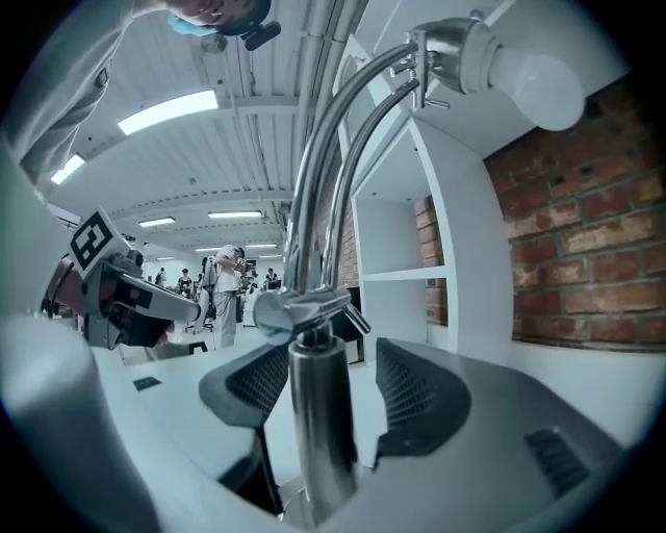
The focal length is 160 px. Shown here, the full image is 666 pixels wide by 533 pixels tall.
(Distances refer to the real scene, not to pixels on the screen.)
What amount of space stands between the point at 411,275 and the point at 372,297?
0.190 meters

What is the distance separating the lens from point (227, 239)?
11.552 ft

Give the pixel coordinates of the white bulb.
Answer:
(531, 78)

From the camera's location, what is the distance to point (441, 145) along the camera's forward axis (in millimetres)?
188

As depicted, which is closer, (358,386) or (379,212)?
(358,386)

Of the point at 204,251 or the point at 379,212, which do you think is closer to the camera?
the point at 379,212

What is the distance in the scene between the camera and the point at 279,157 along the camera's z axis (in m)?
2.064

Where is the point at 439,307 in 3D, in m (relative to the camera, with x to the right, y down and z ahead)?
(0.378, 0.153, 0.482)

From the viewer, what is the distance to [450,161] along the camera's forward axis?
0.186m

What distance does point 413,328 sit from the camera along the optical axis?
0.434 metres

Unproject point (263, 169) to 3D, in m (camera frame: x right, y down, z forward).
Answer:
(-1.133, -1.571, 2.250)

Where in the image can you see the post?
[318,416]

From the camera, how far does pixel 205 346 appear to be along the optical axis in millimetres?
841

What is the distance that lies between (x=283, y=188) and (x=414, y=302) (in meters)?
3.192

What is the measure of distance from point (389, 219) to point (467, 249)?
306mm

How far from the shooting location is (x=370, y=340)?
0.401 meters

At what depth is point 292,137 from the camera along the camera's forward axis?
1725mm

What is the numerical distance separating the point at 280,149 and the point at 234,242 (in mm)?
2560

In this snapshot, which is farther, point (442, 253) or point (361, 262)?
point (442, 253)
